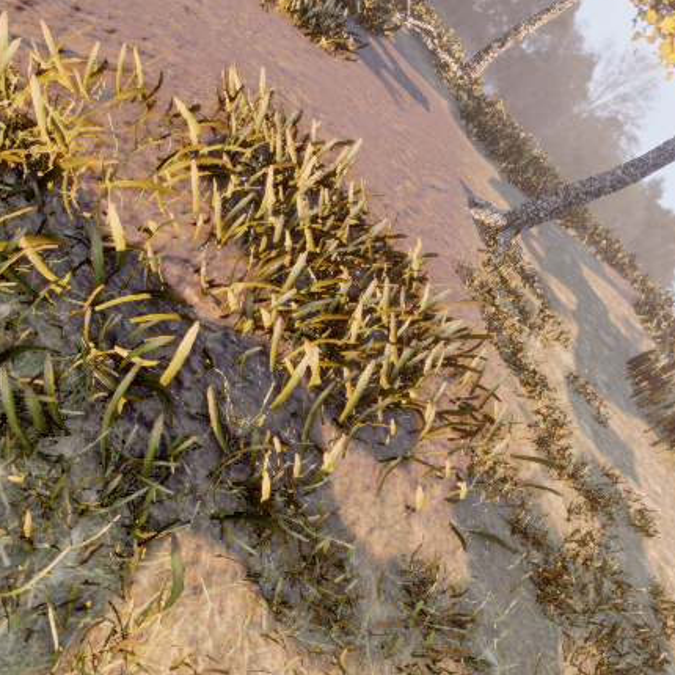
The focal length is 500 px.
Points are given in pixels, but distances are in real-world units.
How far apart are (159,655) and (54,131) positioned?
451 cm

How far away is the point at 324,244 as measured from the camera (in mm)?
7657

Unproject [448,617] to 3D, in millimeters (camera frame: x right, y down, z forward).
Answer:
(1111, 2873, 5345)

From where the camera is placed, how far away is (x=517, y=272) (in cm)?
1475

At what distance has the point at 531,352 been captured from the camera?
38.6 ft

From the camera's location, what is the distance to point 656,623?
854cm

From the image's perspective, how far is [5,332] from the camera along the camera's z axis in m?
3.44

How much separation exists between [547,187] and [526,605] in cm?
2250

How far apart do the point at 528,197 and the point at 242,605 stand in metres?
22.7

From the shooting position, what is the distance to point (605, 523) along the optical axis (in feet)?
30.1

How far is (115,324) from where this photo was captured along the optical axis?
4.17 metres

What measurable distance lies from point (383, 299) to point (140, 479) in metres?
4.10

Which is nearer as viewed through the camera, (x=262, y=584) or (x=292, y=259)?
(x=262, y=584)

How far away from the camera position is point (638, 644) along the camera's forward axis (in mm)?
7737

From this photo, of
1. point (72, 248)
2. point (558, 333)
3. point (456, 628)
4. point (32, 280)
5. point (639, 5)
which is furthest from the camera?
point (639, 5)

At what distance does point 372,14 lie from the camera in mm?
18808

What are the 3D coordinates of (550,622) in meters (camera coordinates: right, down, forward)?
(2.62, 3.55, 6.60)

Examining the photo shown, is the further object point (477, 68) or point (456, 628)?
point (477, 68)

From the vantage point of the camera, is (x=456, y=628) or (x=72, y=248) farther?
(x=456, y=628)

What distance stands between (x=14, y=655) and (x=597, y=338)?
17.1m

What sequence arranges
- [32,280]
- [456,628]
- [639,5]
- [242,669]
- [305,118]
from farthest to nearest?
[639,5], [305,118], [456,628], [32,280], [242,669]

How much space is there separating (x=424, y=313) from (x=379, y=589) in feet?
14.3

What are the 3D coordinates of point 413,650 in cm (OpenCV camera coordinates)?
(68, 289, 478)
